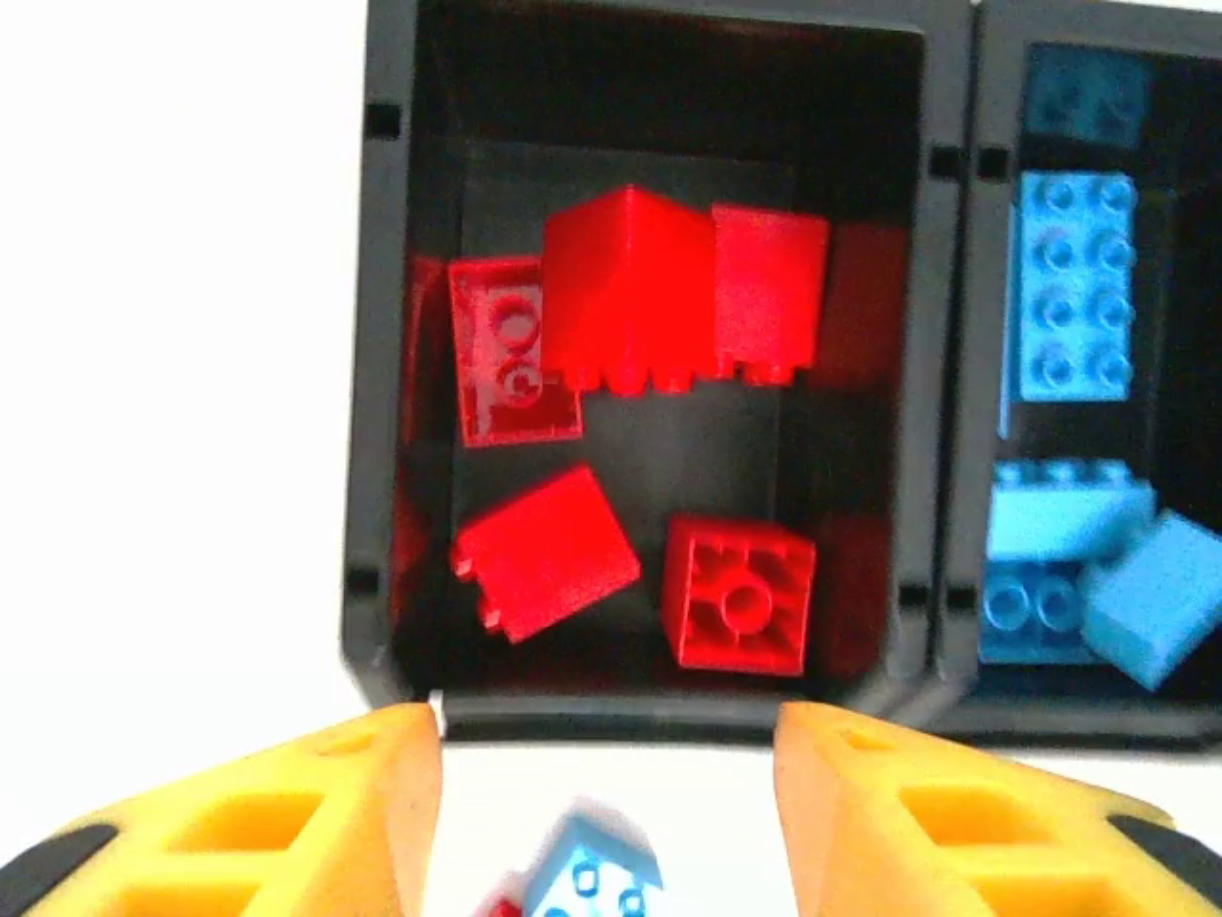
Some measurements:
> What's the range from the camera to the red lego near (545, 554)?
Roughly 0.196 m
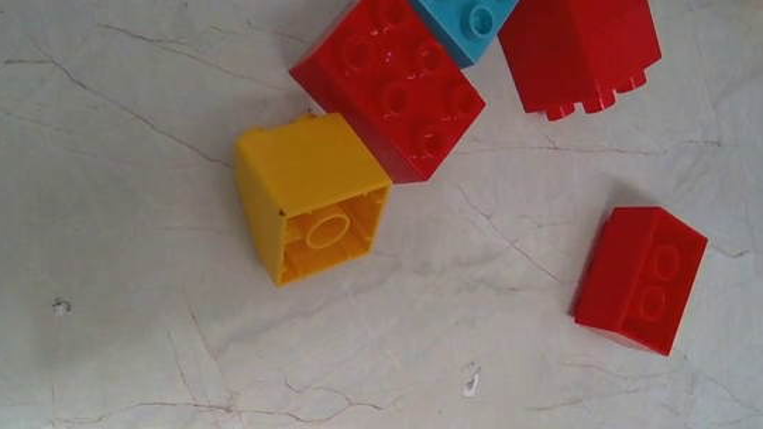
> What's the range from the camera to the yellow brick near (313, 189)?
Roughly 0.136 m
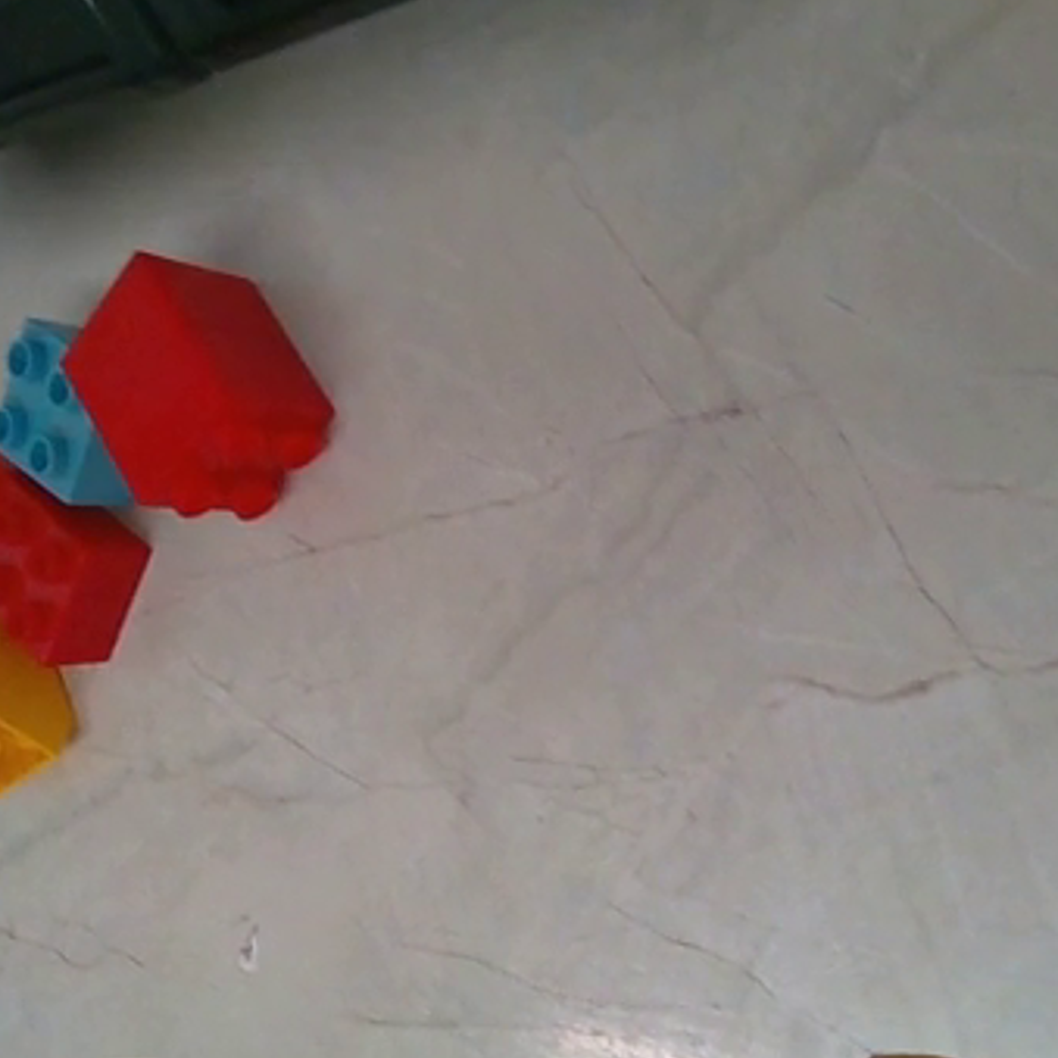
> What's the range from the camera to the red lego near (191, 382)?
Roughly 0.229 m
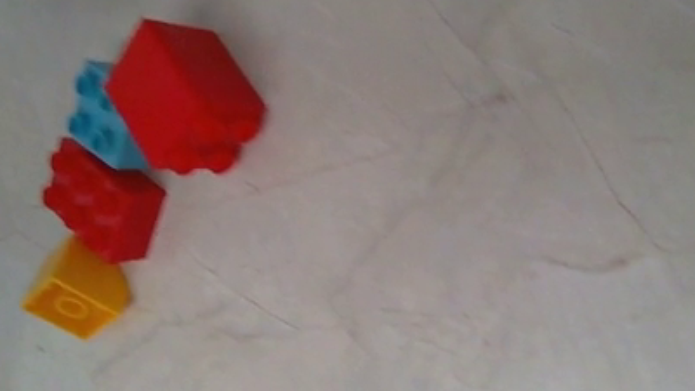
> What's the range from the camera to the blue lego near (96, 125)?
Roughly 0.260 m
